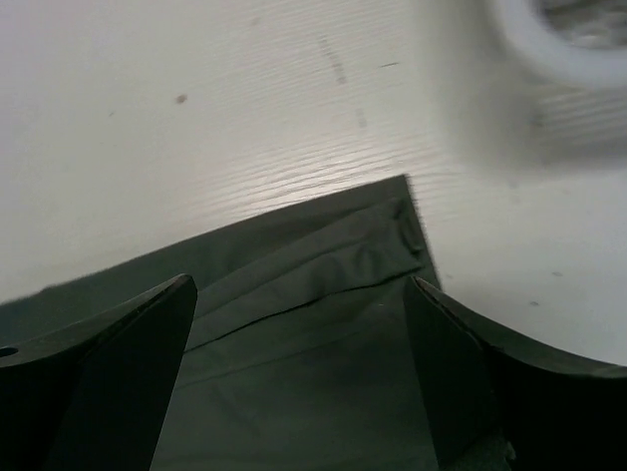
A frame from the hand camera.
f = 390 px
Prompt: Tell me the distance from the viewpoint to point column 219, row 94.
A) 181 mm
B) 402 mm
C) 270 mm
D) 121 mm
Response: C) 270 mm

Prompt: What's the z-distance of point column 527, row 143 from the camera?
A) 234 mm
B) 130 mm
Response: A) 234 mm

Prompt: please estimate depth for point column 467, row 264
A) 238 mm
B) 444 mm
C) 127 mm
D) 68 mm
Response: A) 238 mm

Prompt: How far back from the lens is point column 184, row 244?
A) 159 mm
B) 270 mm
C) 460 mm
D) 783 mm
Response: B) 270 mm

Prompt: distance camera point column 331, row 28
A) 257 mm
B) 119 mm
C) 1210 mm
D) 558 mm
Response: A) 257 mm

